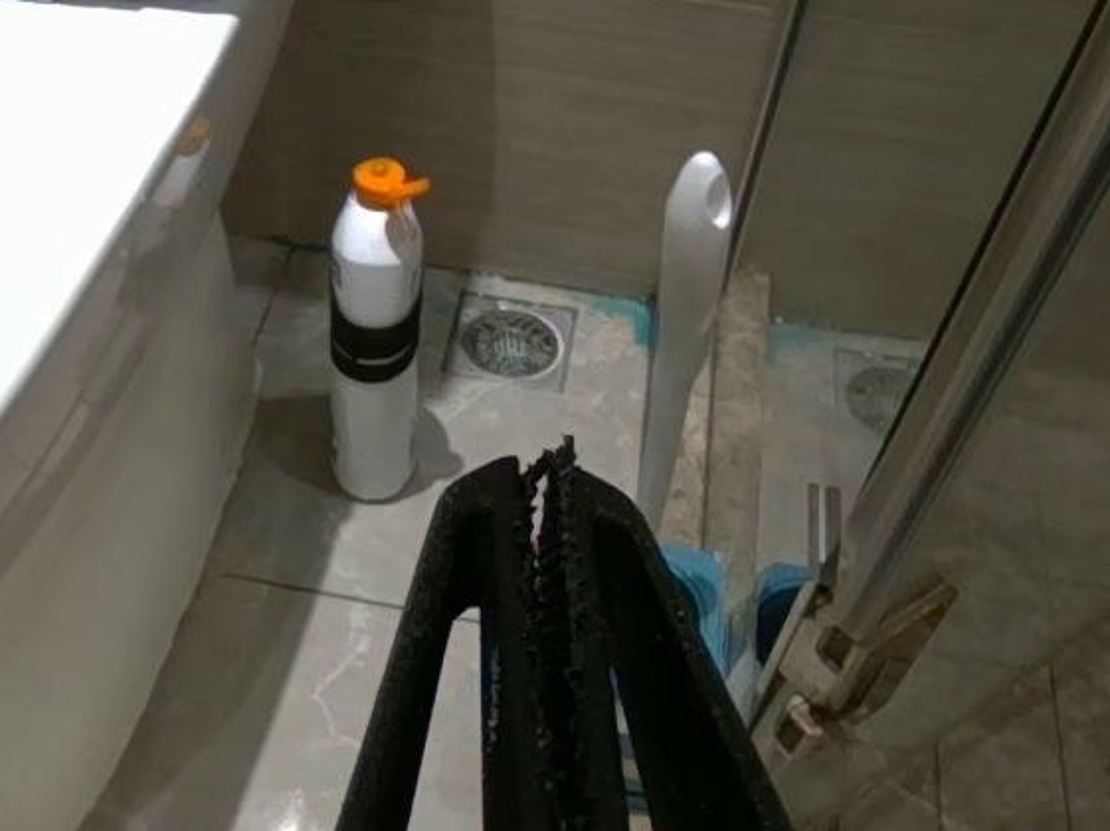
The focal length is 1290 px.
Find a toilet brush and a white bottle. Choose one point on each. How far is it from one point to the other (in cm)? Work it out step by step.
Toilet brush: at (685, 276), depth ≈ 52.2 cm
White bottle: at (374, 349), depth ≈ 81.9 cm
Gap across the image ≈ 13.0 cm
Depth gap = 81.9 - 52.2 = 29.7 cm
Total distance = sqrt(gap across the image^2 + depth gap^2) = sqrt(13.0^2 + 29.7^2) = 32.4 cm
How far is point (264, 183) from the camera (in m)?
1.057
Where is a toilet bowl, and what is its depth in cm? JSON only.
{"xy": [66, 111], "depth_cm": 55.6}
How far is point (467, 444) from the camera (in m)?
0.967
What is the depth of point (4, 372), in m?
0.463
